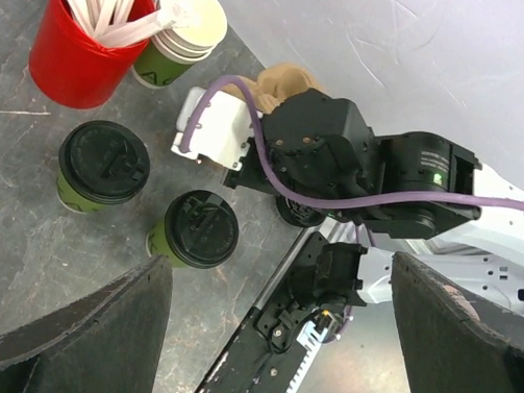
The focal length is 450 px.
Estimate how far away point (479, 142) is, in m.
0.739
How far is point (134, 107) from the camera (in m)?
0.622
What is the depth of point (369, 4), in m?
0.672
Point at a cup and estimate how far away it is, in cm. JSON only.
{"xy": [77, 69], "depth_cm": 49.4}
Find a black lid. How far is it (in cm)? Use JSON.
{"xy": [104, 157], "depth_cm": 45.9}
